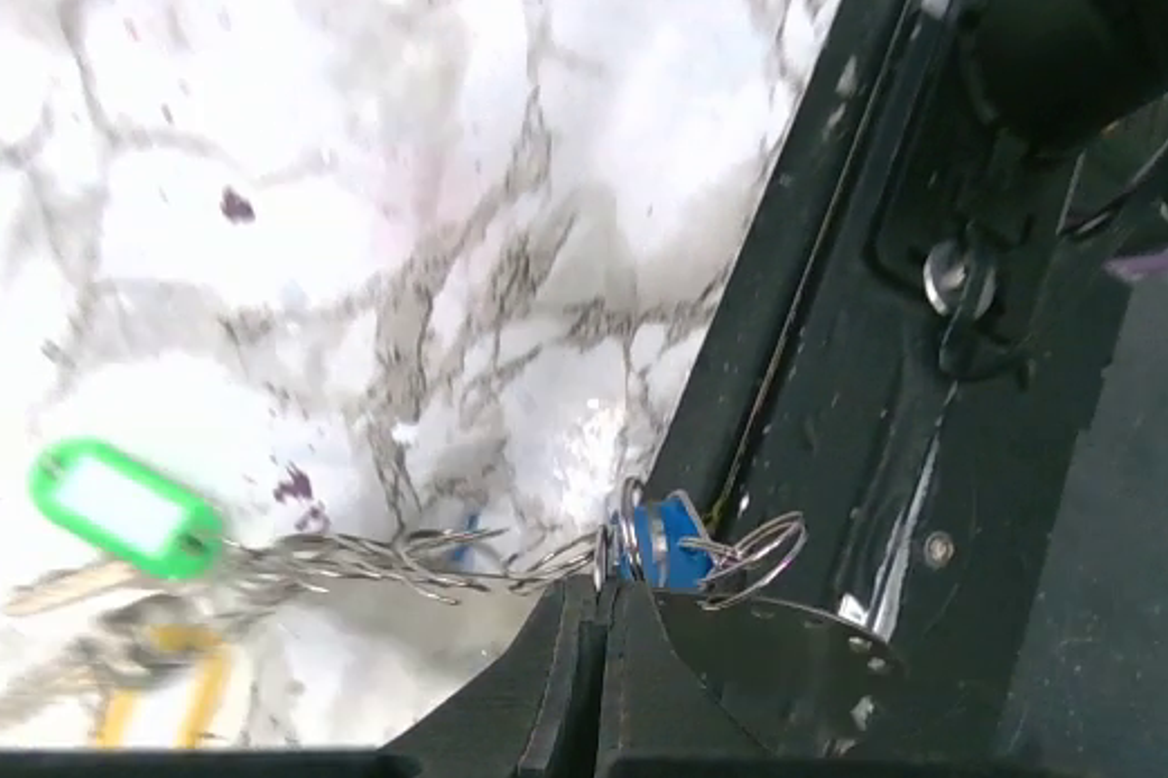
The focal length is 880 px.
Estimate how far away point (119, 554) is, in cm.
22.2
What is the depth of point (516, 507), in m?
0.26
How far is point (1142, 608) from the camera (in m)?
0.34
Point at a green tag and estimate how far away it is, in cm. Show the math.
Location: (93, 492)
Edge pixels: (38, 460), (214, 558)
Span in the image = √((214 - 38)² + (558 - 460)²) = 201 px
True span ≈ 4.9 cm
Depth = focal length × true span / span in the image = 880 × 4.9 / 201 = 21.5 cm
